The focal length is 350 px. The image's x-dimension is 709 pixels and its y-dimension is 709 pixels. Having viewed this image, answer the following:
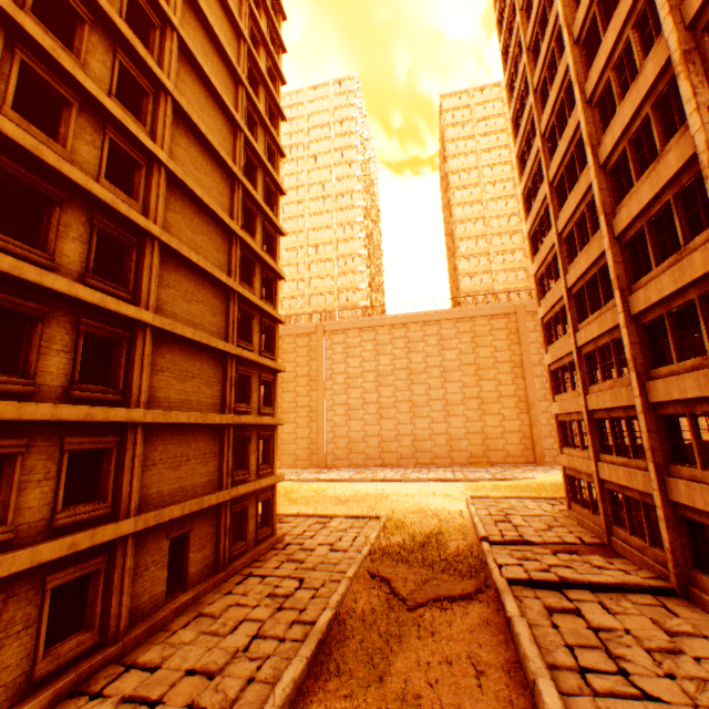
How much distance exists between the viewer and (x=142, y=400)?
1097cm

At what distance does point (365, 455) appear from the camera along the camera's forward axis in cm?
4312

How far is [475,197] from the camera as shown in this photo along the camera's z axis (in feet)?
184

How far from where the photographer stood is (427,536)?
1762cm

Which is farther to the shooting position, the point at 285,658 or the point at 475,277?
the point at 475,277

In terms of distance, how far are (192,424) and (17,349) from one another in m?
6.45

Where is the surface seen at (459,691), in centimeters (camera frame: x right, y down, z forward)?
(229, 739, 777)

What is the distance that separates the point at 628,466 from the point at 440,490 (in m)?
15.8

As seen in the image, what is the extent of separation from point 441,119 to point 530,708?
2912 inches

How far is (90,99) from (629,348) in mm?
18619

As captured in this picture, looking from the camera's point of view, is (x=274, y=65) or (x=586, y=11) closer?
(x=586, y=11)

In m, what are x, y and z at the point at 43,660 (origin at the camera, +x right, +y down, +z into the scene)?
(-6.99, 6.89, 7.97)

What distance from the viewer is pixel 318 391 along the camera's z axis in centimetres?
4578

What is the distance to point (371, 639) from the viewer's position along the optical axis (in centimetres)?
999

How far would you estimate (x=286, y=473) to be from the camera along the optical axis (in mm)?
39219

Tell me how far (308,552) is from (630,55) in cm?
2413

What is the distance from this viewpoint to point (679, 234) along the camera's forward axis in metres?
9.85

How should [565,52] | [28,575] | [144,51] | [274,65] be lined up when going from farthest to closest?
[274,65] → [565,52] → [144,51] → [28,575]

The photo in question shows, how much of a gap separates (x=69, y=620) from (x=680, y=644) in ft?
52.1

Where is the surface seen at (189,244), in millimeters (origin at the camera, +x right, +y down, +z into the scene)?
(-6617, -4433, 14258)

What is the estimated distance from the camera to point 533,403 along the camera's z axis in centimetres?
3975

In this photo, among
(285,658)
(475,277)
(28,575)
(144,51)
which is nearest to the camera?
(28,575)

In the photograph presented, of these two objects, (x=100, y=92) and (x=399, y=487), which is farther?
(x=399, y=487)
